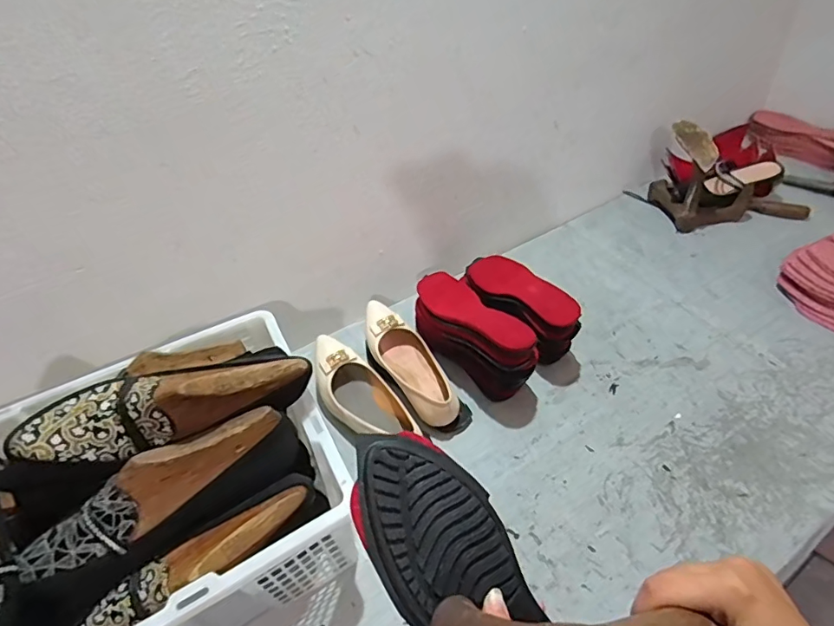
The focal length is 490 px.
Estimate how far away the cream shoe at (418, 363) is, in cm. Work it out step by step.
Edge pixels: (366, 305), (456, 420)
Actual size parallel to the image plane: about 22.6 cm
Size in the image = sqrt((456 - 366)^2 + (420 - 305)^2) = 146 px
Depth = focal length * actual size / size in the image = 490 * 22.6 / 146 = 75.8 cm
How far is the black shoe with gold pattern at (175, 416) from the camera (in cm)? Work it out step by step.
Edge pixels: (3, 452), (309, 365)
Actual size parallel to the image plane: about 31.7 cm
Size in the image = sqrt((309 - 3)^2 + (452 - 365)^2) = 318 px
Depth = focal length * actual size / size in the image = 490 * 31.7 / 318 = 48.8 cm
